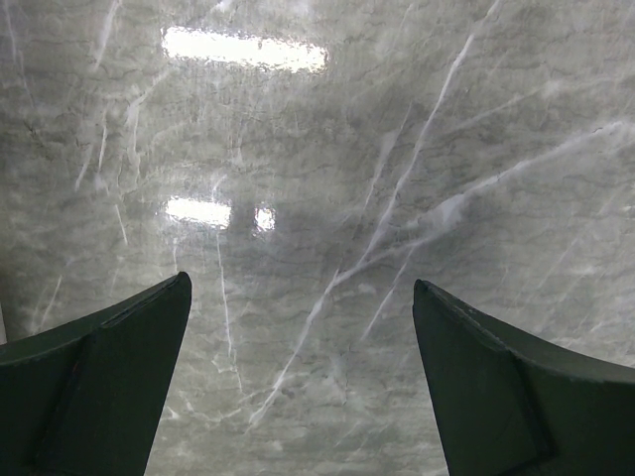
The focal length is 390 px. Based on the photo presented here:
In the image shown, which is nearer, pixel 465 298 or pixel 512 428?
pixel 512 428

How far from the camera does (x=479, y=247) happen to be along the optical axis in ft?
0.624

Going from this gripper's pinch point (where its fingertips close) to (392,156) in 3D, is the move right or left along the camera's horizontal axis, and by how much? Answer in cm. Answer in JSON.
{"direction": "right", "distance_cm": 4.1}

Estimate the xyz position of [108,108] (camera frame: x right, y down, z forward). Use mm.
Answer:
(-93, -59, 172)

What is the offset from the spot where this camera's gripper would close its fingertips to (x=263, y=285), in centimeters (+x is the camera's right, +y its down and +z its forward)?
(-2.1, 0.5, 5.0)

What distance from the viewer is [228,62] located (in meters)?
0.165

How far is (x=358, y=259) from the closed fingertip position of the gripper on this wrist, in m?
0.053

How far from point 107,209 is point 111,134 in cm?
3.7

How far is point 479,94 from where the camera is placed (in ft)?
0.547

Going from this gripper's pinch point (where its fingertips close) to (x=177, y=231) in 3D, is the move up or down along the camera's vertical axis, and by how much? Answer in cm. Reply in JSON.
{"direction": "up", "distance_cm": 2.2}

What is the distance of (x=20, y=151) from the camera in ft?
0.588

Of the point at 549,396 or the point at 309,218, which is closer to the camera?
the point at 549,396

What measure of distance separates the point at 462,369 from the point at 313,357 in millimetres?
125

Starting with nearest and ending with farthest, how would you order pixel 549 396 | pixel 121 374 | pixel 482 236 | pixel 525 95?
1. pixel 549 396
2. pixel 121 374
3. pixel 525 95
4. pixel 482 236

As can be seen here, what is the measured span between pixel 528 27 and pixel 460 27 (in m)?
0.028

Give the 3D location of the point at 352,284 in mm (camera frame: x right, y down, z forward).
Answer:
(19, 22, 198)

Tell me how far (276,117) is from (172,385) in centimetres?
16.1

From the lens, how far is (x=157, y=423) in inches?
4.76

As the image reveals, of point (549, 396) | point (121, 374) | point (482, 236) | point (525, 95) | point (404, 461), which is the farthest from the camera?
point (404, 461)

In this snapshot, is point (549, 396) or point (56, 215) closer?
point (549, 396)

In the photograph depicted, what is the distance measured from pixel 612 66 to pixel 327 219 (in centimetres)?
13.7

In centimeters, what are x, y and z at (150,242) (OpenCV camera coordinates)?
(-8.3, 0.1, 19.3)

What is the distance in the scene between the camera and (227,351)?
214 millimetres

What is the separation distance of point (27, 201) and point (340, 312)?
165 millimetres

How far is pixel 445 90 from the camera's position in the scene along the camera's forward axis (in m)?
0.166

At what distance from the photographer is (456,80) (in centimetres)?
16.5

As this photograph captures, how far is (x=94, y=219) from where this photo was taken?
0.622 feet
